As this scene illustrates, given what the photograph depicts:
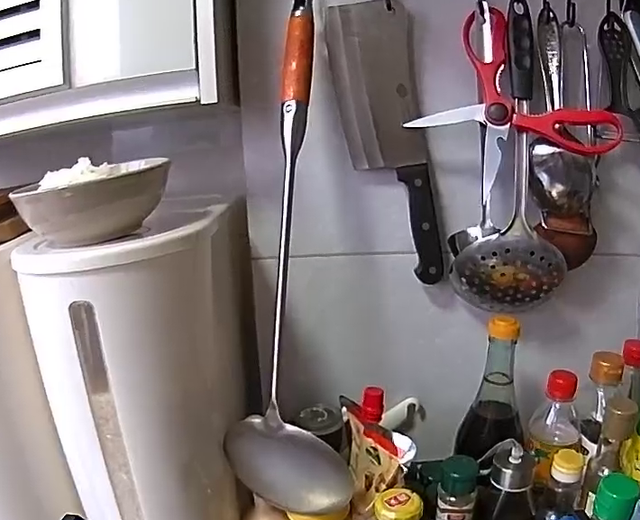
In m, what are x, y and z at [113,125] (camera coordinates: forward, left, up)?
(0.621, 0.243, 0.168)

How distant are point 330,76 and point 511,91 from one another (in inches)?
6.63

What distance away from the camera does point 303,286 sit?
1.854ft

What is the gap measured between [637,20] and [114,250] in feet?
1.738

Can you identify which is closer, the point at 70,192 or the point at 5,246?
the point at 70,192

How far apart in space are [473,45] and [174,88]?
0.893ft

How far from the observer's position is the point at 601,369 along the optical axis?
0.490 m

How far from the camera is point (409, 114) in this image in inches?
20.07

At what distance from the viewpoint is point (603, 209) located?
1.796 feet

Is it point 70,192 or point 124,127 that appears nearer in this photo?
point 70,192

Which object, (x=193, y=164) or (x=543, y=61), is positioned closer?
(x=543, y=61)

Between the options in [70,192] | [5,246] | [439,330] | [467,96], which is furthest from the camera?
[439,330]

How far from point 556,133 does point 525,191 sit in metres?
0.062

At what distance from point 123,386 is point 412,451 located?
23.8 cm

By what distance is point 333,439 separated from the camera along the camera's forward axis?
1.627 ft

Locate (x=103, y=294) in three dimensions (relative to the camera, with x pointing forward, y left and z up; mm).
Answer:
(370, 152, -20)

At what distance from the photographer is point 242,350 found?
540 mm

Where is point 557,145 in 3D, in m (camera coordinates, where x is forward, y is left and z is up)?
(0.464, -0.211, 0.110)

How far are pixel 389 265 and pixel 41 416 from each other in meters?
0.371

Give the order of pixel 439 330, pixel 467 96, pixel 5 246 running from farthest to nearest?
pixel 439 330
pixel 467 96
pixel 5 246

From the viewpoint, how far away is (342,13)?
0.487 meters

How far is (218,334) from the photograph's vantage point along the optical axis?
18.15 inches

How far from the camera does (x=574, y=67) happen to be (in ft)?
1.565
